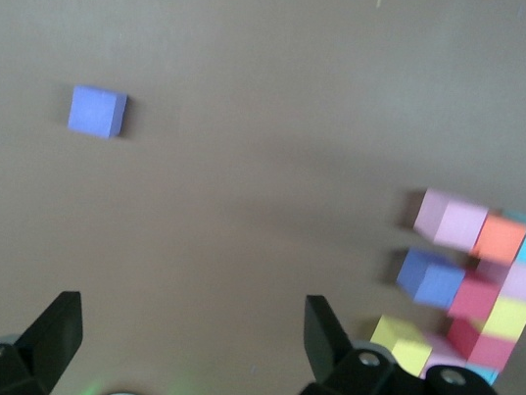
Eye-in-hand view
* **axial distance tip to the cube at (x=98, y=108):** 36.0 cm.
* **jaw alignment to the cube at (x=98, y=108):** Left 15.1 cm, up 11.7 cm.
